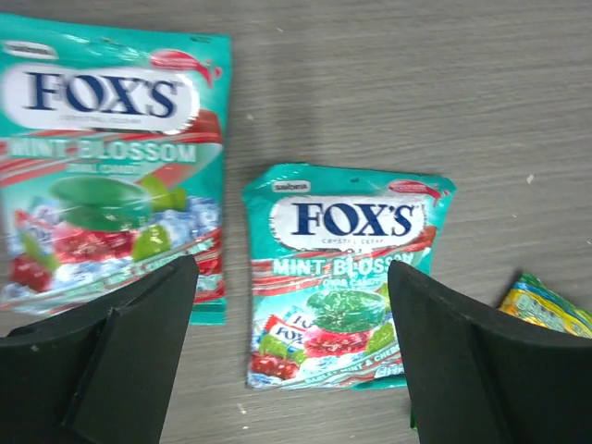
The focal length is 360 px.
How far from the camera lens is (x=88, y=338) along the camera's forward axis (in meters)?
0.072

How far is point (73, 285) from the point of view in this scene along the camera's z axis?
213 mm

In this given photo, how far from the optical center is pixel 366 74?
8.95 inches

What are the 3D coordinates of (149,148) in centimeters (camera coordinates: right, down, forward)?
(-8.1, -4.2, 20.0)

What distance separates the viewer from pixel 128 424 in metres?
0.090

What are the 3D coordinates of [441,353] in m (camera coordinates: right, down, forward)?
(0.038, 0.034, 0.095)

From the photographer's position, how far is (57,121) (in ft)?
0.624

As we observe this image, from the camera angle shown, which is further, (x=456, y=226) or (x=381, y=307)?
(x=456, y=226)

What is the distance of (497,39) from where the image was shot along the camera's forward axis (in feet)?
0.759

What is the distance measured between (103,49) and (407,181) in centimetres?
19.2

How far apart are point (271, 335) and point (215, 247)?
0.223 ft

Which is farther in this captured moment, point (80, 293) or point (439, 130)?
point (439, 130)

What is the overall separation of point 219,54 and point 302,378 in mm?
212

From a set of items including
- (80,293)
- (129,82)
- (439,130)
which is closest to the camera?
(129,82)

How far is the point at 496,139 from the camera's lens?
24.7cm

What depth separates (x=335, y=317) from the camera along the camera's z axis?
23.0 centimetres

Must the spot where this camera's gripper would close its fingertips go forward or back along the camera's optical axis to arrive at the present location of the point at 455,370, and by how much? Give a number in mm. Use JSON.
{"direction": "back", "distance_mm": 62}

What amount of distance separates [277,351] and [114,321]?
6.77 inches

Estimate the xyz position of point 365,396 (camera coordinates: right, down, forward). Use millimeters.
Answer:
(55, 136, 285)

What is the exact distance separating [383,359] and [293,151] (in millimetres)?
152

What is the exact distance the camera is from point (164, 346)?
0.114m

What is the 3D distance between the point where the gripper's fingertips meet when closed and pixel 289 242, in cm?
6.9

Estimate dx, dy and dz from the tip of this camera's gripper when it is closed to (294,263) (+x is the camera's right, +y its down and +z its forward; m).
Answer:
(0.001, 0.007, 0.072)

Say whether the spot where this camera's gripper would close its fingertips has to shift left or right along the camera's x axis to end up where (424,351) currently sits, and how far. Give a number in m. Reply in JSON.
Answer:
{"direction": "right", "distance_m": 0.040}

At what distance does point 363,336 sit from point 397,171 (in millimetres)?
112

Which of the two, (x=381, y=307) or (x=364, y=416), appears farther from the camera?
(x=364, y=416)

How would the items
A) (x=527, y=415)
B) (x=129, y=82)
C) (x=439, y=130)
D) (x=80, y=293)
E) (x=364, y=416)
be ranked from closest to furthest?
(x=527, y=415) → (x=129, y=82) → (x=80, y=293) → (x=439, y=130) → (x=364, y=416)
